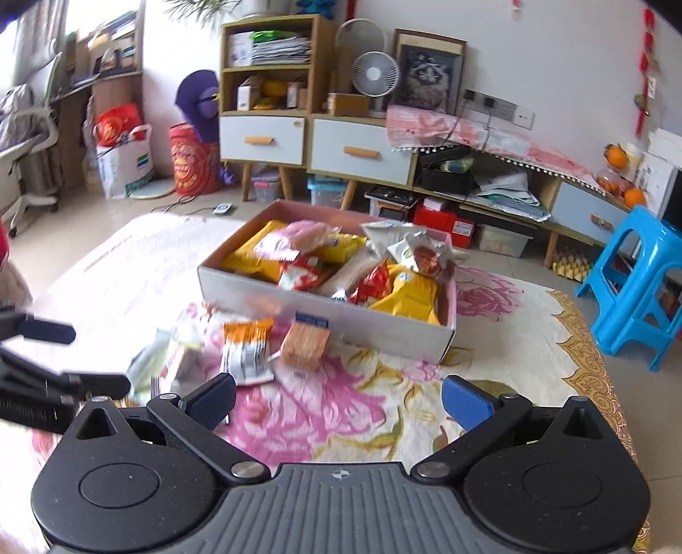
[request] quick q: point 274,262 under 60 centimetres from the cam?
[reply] Yes.
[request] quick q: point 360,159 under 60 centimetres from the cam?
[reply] No.
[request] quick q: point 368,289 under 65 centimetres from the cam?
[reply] Yes.
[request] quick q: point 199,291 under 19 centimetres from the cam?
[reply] No.
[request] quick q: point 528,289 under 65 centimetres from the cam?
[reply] Yes.
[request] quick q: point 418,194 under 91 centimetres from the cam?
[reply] No.
